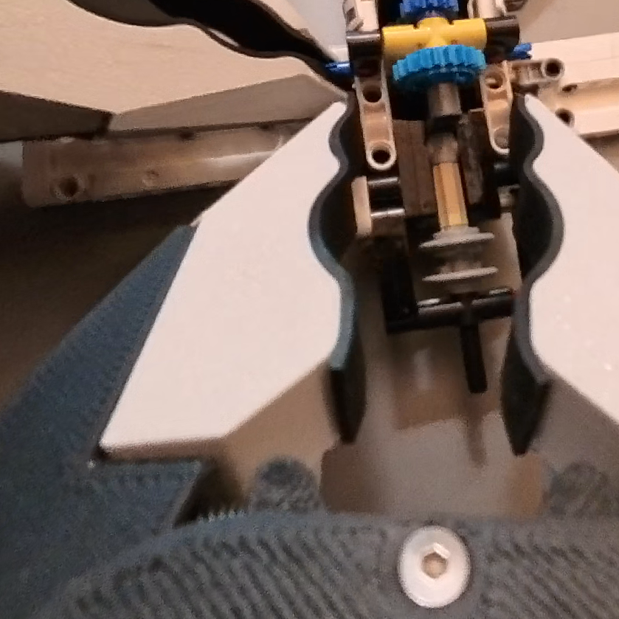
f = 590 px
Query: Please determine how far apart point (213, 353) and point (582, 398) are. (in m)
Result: 0.044 m
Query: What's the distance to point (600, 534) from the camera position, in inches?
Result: 2.1 in
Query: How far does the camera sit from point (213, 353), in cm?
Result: 8.0 cm
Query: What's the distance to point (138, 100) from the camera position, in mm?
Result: 118 mm
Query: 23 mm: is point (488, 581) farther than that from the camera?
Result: Yes
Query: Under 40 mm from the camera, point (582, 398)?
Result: No
